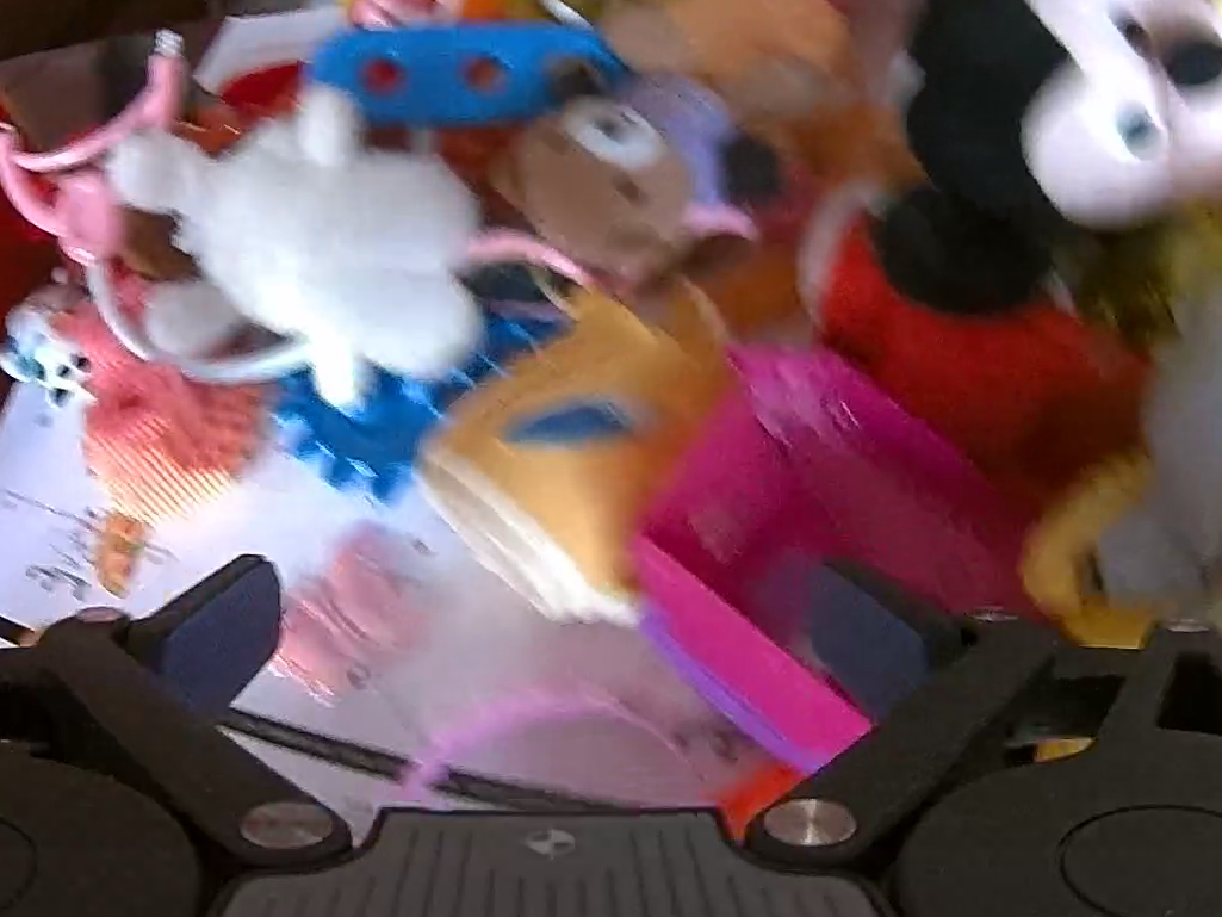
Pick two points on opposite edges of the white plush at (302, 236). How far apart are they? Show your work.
Actual size ≈ 11.1 cm
Edges: (272, 122), (348, 407)
Size in the image = sqrt((348 - 272)^2 + (407 - 122)^2) = 295 px
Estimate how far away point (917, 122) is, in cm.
22.9
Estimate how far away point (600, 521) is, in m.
0.252
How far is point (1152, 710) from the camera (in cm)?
6.3
